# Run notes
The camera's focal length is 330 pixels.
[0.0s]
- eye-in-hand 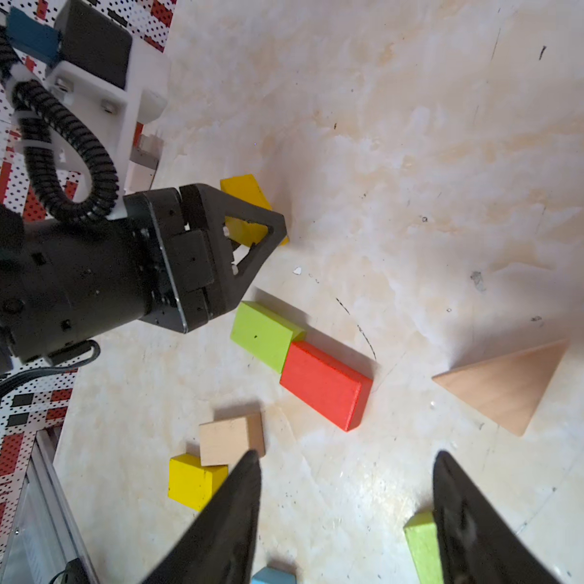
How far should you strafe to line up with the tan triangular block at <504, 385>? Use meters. Right by 0.067 m.
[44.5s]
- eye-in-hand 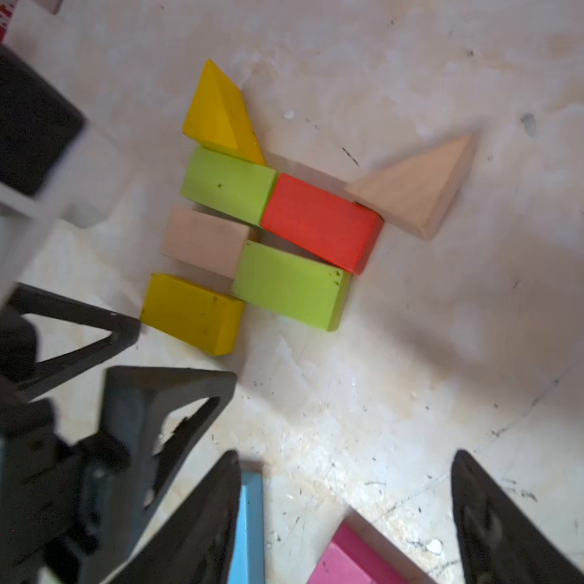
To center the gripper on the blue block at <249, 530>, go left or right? Left.
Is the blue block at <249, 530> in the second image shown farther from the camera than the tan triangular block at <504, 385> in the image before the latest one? Yes.
